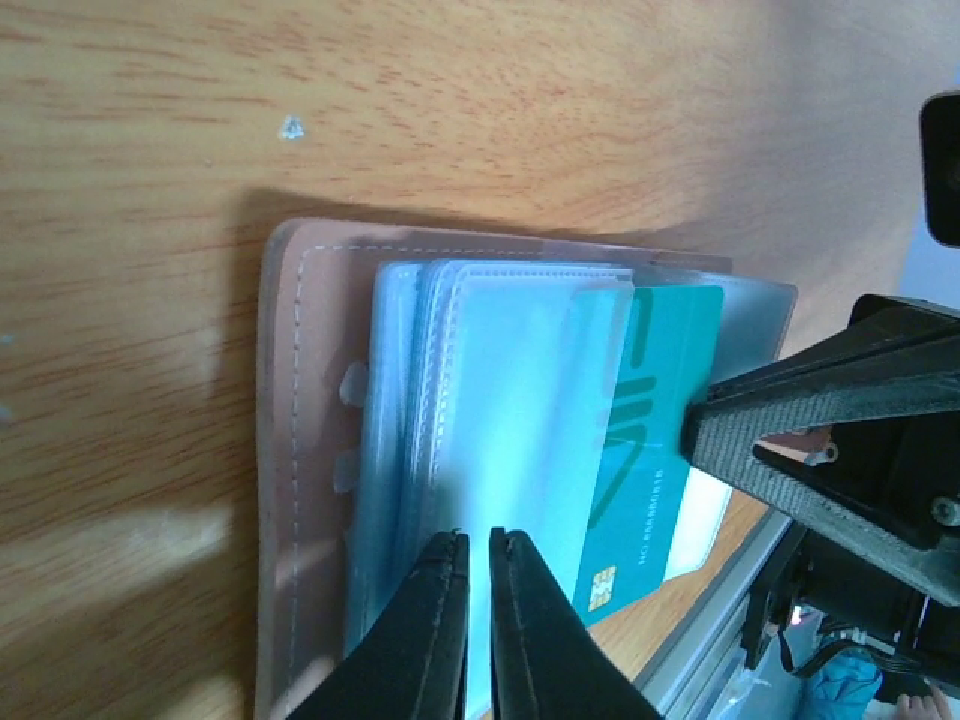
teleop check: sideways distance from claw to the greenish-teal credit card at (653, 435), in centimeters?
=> right by 4.0 cm
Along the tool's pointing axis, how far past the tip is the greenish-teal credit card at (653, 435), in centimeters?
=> 4.4 cm
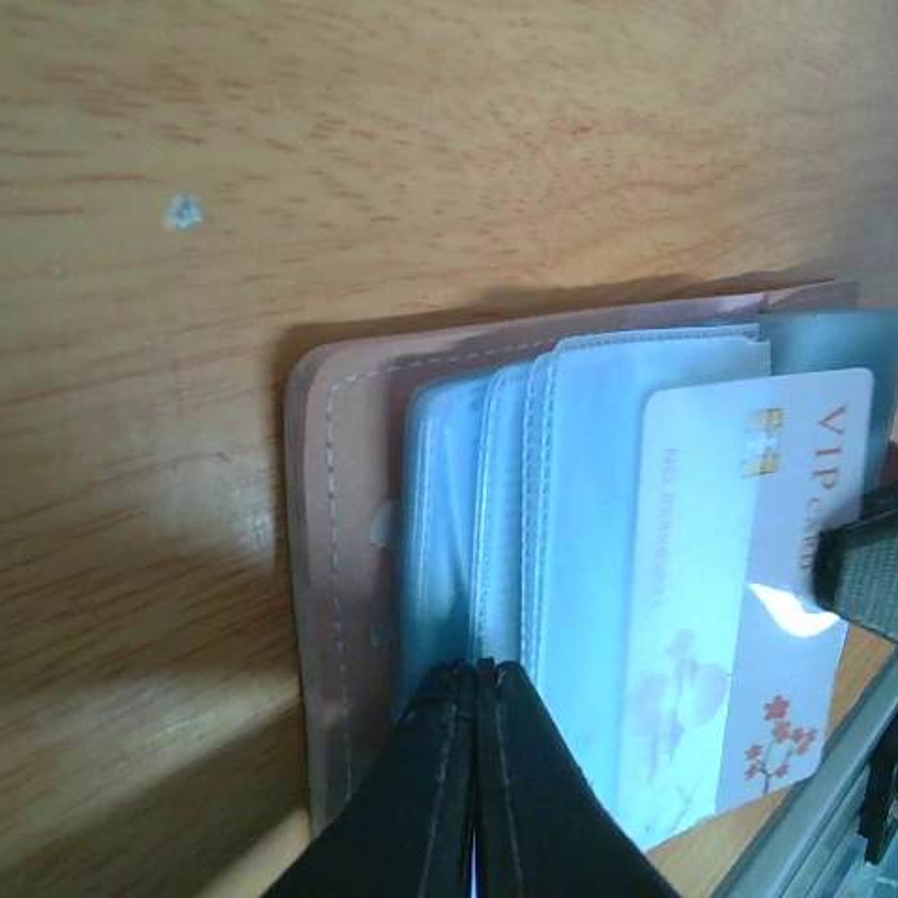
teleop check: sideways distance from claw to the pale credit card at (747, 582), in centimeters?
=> right by 4.8 cm
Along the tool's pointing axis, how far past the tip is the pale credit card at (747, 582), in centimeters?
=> 3.6 cm
